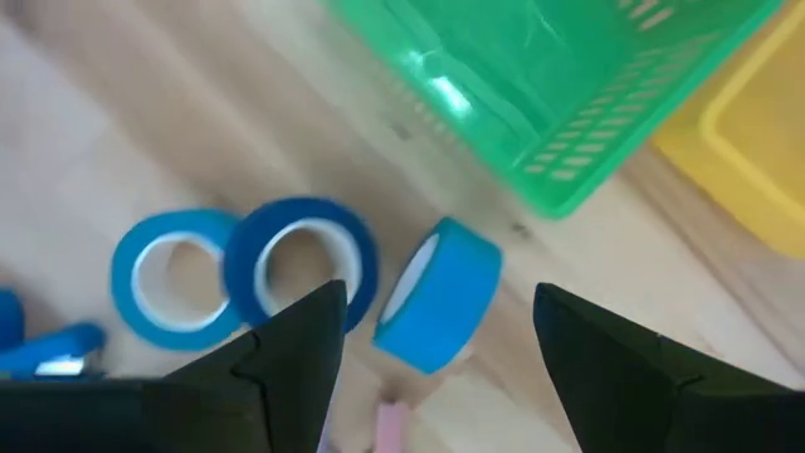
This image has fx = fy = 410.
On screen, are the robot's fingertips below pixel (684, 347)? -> no
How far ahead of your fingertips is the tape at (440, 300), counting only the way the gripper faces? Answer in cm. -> 2.9
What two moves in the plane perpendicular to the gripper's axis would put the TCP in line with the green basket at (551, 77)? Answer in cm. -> right 5.9 / up 5.5
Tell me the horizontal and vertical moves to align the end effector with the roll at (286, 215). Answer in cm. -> left 5.7 / up 0.4
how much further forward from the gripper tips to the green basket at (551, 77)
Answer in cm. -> 11.1
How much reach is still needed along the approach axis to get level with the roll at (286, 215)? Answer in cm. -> 5.6
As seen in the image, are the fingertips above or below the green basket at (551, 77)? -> below
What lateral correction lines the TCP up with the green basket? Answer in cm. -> right 5.9
